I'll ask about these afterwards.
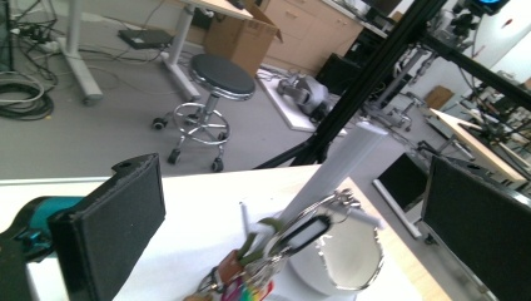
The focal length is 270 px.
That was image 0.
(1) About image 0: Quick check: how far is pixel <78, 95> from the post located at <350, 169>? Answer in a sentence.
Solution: That's roughly 151 centimetres.
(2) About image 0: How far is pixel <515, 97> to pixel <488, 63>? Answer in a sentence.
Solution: My estimate is 459 centimetres.
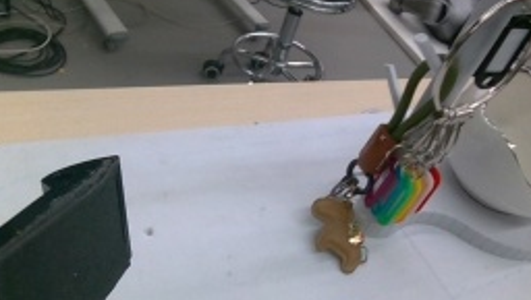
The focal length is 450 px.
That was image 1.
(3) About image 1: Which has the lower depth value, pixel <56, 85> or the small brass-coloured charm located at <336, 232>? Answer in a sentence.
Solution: The small brass-coloured charm located at <336, 232> is in front.
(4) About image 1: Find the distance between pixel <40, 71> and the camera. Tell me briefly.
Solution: Somewhere near 134 centimetres.
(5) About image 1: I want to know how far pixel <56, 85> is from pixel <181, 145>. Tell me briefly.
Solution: approx 111 centimetres
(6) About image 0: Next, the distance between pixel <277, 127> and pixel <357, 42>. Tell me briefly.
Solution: ~199 centimetres
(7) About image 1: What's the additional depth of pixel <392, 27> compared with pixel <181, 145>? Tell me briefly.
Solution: Looks like 184 centimetres.
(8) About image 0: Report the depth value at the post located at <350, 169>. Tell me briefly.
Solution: Approximately 19 centimetres.
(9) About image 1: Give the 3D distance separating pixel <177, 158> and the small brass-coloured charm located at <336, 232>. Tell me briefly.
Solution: Looks like 13 centimetres.
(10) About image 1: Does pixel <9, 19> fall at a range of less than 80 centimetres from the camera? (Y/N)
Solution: N.
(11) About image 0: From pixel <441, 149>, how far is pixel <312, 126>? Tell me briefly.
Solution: Roughly 207 centimetres in a straight line.
